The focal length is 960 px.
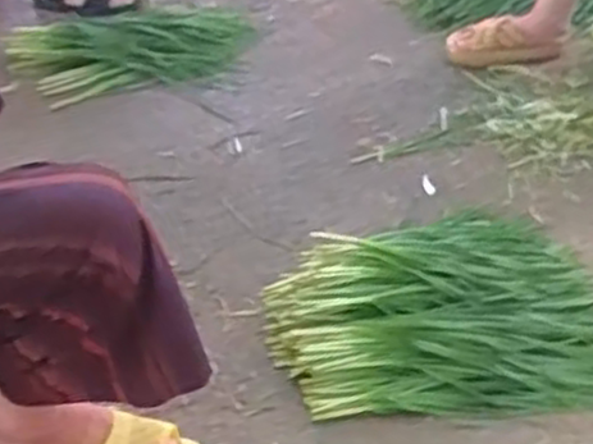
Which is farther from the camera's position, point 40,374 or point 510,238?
point 510,238

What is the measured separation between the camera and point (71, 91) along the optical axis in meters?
1.762

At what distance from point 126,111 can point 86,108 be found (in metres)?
0.082

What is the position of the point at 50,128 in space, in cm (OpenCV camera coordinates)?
(-42.8, -16.1, 167.3)

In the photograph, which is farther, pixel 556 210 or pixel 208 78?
pixel 208 78

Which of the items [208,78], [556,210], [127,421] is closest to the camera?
[127,421]

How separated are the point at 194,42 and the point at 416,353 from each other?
919 mm

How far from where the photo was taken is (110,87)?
1.777 m

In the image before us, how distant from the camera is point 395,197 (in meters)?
1.543

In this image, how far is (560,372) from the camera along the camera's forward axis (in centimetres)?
123.4

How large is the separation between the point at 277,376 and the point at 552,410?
0.352 meters

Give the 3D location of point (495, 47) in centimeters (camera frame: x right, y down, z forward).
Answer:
(37.4, -32.6, 182.7)

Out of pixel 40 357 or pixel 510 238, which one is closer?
pixel 40 357

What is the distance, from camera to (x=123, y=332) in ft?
2.837

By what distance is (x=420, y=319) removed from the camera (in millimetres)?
1228

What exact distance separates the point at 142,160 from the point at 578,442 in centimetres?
83.7

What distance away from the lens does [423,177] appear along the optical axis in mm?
1575

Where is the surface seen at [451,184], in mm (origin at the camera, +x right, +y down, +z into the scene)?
(253, -59, 1567)

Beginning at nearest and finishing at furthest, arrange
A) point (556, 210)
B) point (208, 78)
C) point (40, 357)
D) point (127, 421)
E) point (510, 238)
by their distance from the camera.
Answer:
point (40, 357) → point (127, 421) → point (510, 238) → point (556, 210) → point (208, 78)

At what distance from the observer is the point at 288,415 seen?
1196mm

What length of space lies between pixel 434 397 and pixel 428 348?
2.48 inches

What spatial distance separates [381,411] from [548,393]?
0.712 feet

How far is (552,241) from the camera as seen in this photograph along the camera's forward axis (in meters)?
1.448
